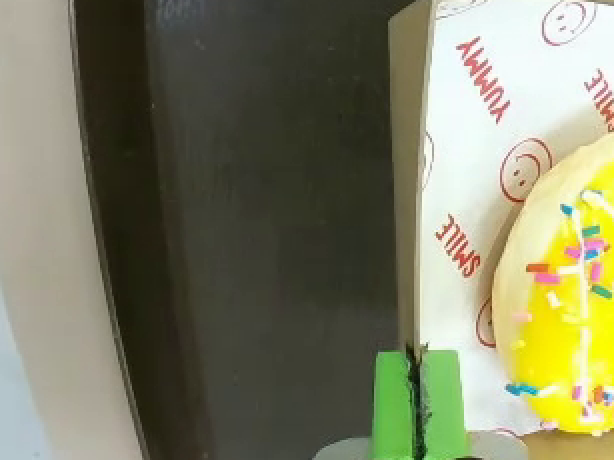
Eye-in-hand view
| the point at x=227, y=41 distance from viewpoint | 0.254 m |
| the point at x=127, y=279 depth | 0.277 m |
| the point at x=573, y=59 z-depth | 0.144 m |
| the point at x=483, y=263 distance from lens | 0.157 m |
